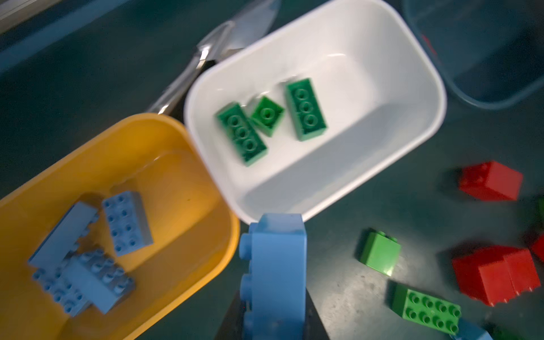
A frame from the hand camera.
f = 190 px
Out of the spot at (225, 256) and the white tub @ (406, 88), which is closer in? the spot at (225, 256)
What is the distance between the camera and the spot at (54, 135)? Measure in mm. ~244 mm
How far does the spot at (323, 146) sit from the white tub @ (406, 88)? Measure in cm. ~10.4 cm
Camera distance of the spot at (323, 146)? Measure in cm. ~25.0 cm
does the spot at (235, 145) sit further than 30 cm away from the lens no
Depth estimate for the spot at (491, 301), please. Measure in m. ~0.211 m
